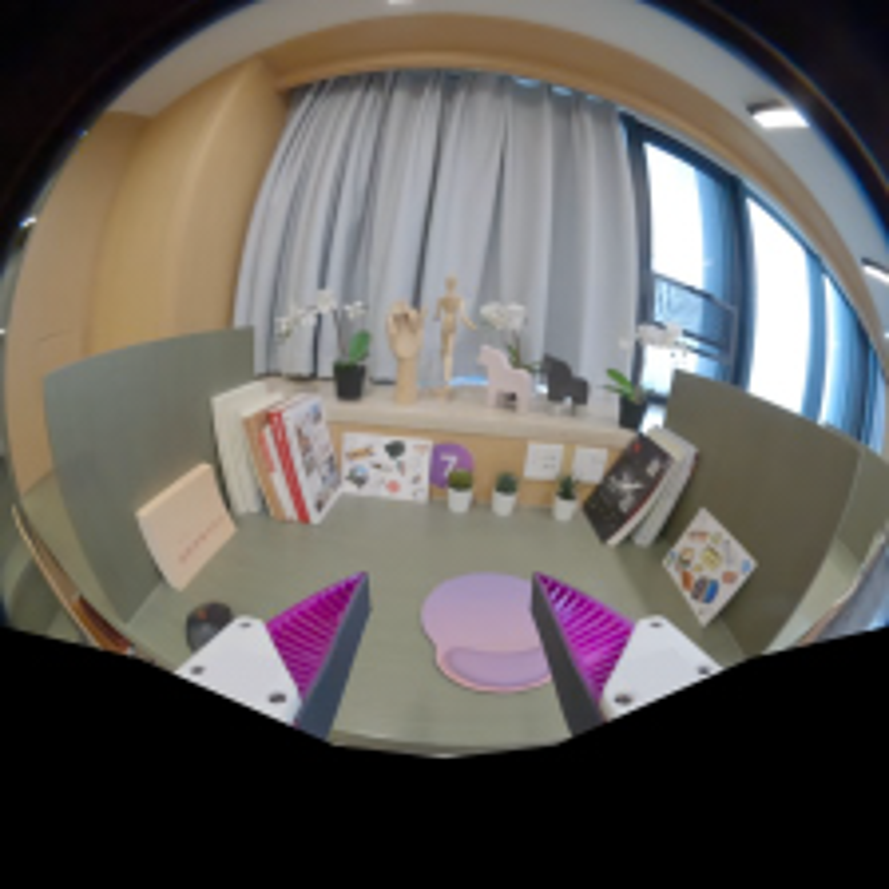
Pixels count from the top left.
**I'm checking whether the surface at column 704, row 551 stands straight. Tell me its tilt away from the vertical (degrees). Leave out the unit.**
19

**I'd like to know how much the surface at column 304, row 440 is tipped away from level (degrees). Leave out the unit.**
79

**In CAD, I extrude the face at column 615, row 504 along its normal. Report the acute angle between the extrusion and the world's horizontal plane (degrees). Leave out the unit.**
26

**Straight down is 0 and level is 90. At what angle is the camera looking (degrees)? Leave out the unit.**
70

